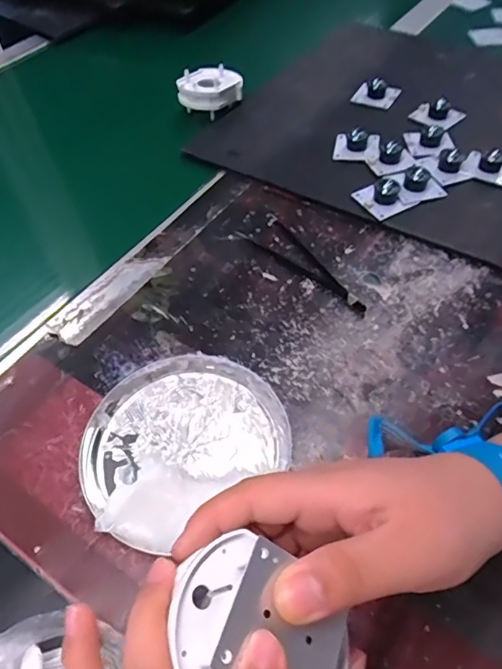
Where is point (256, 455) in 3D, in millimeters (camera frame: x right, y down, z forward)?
(3, 77, 318)

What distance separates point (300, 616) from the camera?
165mm

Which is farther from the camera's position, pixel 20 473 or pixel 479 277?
pixel 479 277

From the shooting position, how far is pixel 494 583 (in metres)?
0.267

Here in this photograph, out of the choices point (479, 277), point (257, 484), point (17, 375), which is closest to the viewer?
point (257, 484)

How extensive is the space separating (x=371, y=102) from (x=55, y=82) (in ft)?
1.689

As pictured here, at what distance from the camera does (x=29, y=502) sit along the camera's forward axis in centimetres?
30.5

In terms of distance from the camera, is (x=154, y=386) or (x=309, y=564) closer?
(x=309, y=564)

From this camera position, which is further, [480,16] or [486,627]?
[480,16]

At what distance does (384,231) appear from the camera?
433mm

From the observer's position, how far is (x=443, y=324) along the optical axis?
0.371 metres

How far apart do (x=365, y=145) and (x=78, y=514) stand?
0.417m

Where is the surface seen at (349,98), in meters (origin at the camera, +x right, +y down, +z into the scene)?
(0.112, -0.269, 0.570)

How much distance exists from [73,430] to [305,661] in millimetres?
221

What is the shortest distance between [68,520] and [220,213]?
0.288m

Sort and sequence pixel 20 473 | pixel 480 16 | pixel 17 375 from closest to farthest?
1. pixel 20 473
2. pixel 17 375
3. pixel 480 16

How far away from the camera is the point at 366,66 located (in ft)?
2.053

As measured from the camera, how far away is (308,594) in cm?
16.7

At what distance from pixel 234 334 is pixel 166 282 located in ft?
0.260

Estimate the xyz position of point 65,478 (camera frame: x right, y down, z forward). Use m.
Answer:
(-0.116, 0.090, 0.313)

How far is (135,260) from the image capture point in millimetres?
428

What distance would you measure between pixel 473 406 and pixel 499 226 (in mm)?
186

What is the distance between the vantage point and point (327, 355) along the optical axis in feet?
1.185
